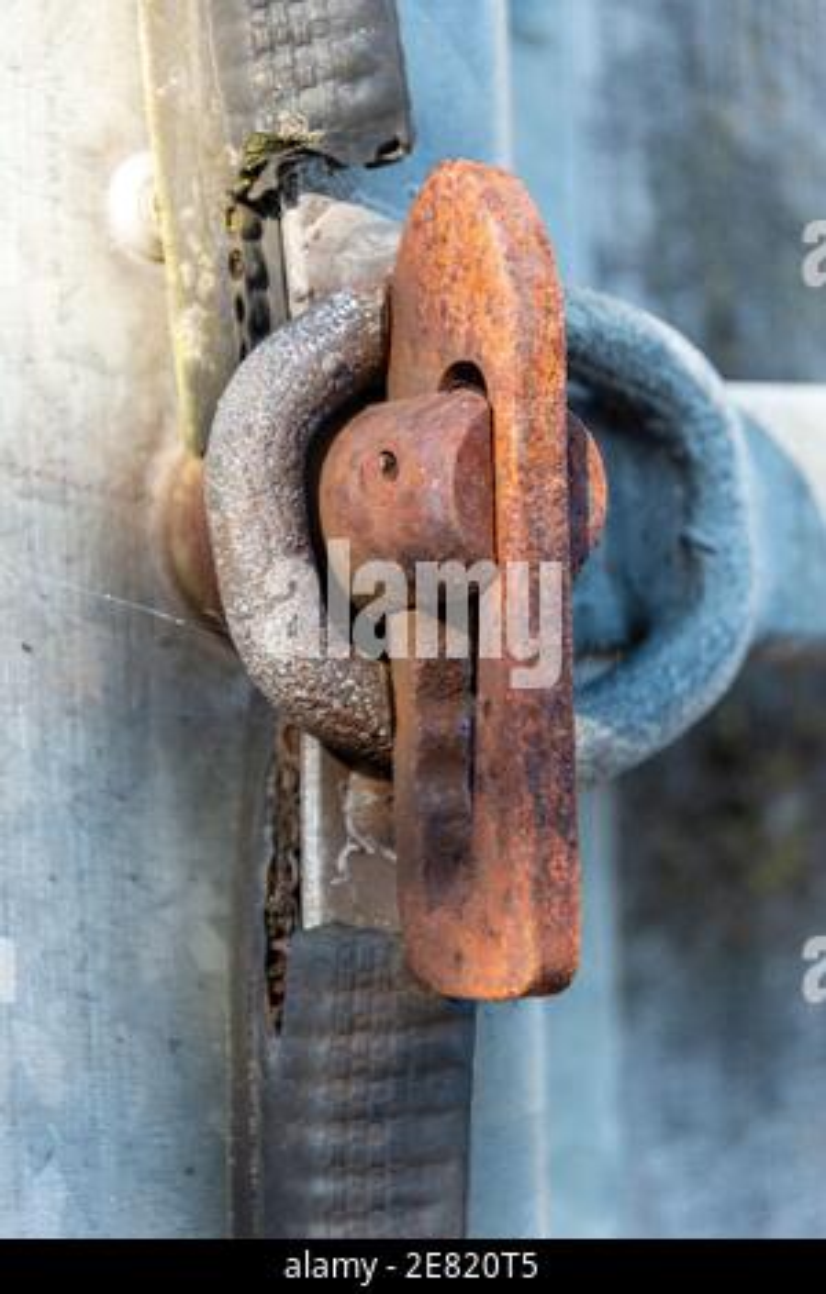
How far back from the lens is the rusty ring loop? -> Depth: 0.390 m.
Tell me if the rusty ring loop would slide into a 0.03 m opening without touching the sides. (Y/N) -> N
